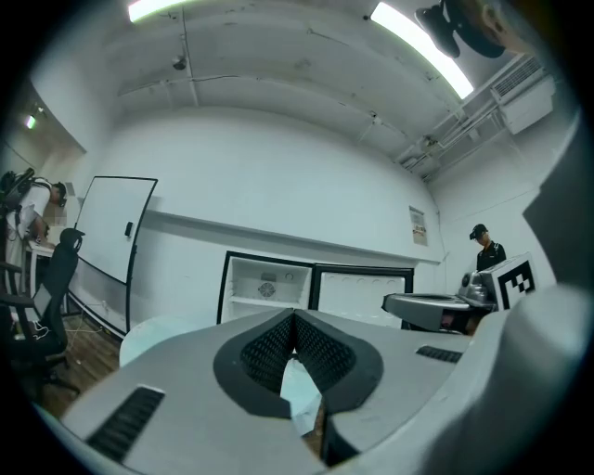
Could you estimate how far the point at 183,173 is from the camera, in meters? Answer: ~1.071 m
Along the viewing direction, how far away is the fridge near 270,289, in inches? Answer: ~30.8 in
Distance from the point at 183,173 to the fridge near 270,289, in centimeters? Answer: ~137.0 cm
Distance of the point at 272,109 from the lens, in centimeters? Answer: ~148.2 cm
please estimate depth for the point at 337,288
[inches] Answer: ~22.0 in
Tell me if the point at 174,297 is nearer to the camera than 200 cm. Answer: yes
